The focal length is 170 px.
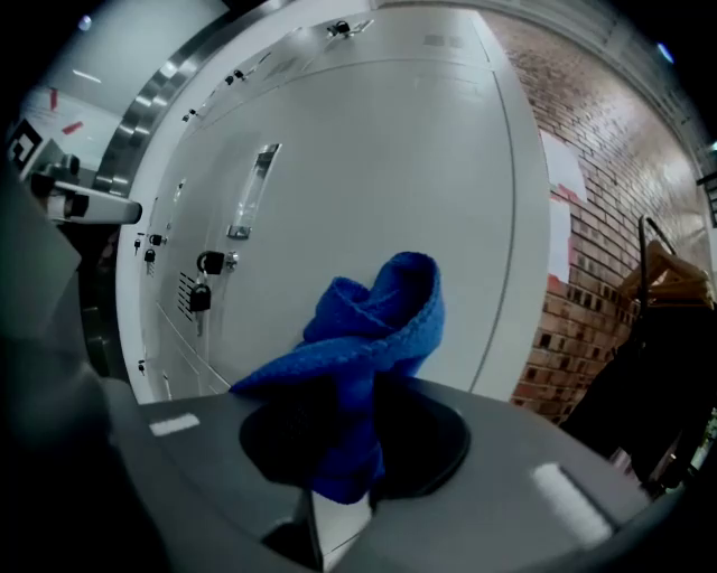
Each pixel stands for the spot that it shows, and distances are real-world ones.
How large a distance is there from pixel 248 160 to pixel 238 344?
0.666ft

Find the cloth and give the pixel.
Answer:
(369, 337)

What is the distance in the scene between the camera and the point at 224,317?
14.9 centimetres

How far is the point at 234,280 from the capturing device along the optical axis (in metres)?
0.143

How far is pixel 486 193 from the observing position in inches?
3.26

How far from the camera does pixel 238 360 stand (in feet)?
0.471

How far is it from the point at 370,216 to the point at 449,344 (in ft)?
0.302

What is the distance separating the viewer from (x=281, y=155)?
131 millimetres

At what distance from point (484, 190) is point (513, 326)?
0.084 metres

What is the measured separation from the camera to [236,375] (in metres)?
0.146

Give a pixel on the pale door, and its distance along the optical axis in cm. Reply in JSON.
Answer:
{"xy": [369, 168], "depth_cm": 10.6}

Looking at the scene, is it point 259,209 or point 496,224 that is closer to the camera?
point 496,224

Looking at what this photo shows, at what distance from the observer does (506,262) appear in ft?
0.260

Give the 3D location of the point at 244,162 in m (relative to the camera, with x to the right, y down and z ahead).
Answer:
(-0.134, -0.145, 0.149)

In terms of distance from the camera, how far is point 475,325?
0.276 ft

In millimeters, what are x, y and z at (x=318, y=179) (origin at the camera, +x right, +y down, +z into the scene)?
(-32, -83, 117)

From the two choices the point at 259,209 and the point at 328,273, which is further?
the point at 259,209

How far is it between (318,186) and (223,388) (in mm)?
246

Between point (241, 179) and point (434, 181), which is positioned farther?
point (241, 179)
